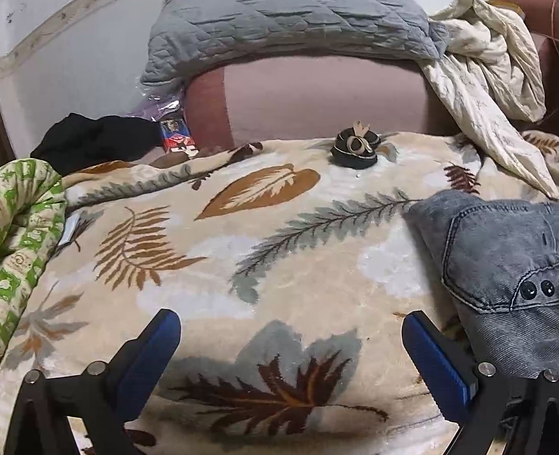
<question>Note to self: check how much farther the surface at 274,75 is from the camera than the surface at 378,274.
Options: 23.0 cm | 10.8 cm</question>
<answer>23.0 cm</answer>
<question>Answer this for the image: the surface at 242,290 closer to the camera than the surface at 393,67?
Options: No | Yes</question>
<answer>Yes</answer>
<question>Can you tell how far the surface at 70,235 is from the camera?
Options: 20.7 cm | 31.2 cm</question>
<answer>31.2 cm</answer>
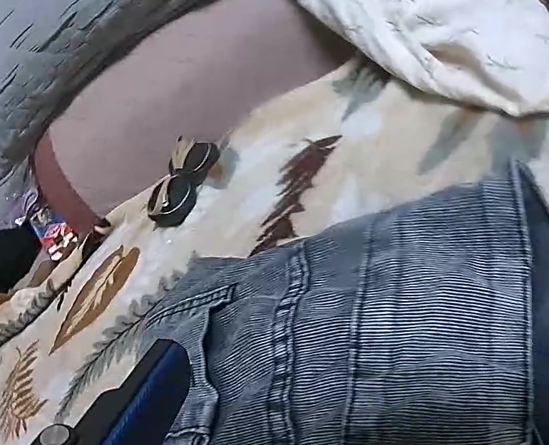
<question>Note to self: check how much farther the surface at 177,2 is from the camera than the surface at 535,218.
Options: 65.8 cm | 17.0 cm | 33.4 cm</question>
<answer>33.4 cm</answer>
<question>Answer this for the image: the surface at 155,208 closer to the camera than the surface at 401,325?
Options: Yes | No</question>
<answer>No</answer>
<question>Can you tell how far the surface at 473,97 is from the camera?
Options: 98.1 cm | 51.8 cm | 185.8 cm | 27.4 cm</question>
<answer>27.4 cm</answer>
